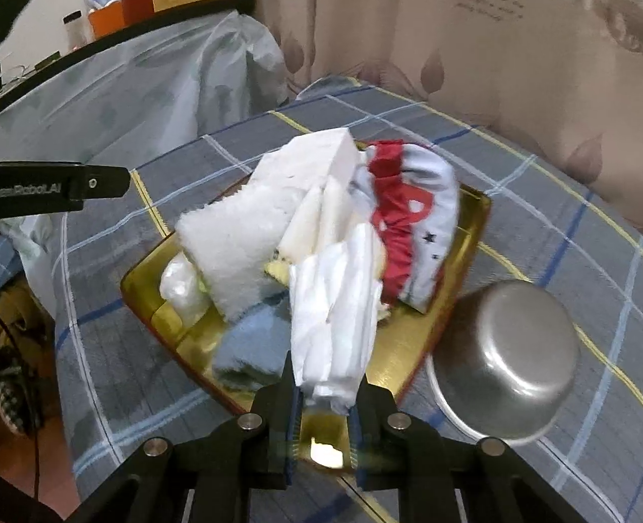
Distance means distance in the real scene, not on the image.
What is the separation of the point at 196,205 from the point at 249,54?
0.646m

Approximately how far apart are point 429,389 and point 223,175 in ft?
0.945

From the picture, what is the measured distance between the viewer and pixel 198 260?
150 mm

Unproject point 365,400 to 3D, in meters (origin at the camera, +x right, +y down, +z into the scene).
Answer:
(0.014, 0.042, 0.087)

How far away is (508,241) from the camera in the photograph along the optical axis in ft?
0.859

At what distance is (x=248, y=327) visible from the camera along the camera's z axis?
0.166 metres

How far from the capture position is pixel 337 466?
0.109 meters

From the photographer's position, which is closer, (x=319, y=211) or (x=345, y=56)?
(x=319, y=211)

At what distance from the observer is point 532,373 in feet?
0.462

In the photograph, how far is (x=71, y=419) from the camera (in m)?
0.142

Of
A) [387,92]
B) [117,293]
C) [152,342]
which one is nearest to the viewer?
[152,342]

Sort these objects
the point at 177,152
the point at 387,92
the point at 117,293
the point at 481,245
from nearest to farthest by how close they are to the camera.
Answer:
the point at 117,293 < the point at 481,245 < the point at 177,152 < the point at 387,92

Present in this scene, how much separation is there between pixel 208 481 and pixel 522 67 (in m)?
0.519

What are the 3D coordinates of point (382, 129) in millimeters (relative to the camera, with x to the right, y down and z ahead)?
(82, -182, 394)

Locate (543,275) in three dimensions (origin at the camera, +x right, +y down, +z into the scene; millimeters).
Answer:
(206, 10, 235)

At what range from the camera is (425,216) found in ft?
0.676

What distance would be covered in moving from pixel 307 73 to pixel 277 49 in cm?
25.9

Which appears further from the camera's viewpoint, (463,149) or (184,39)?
(184,39)

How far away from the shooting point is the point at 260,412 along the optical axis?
0.262 ft

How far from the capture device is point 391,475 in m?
0.061

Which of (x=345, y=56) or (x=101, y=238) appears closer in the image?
(x=101, y=238)

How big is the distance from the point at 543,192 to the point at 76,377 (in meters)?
0.517

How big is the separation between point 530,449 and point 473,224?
17.1 cm
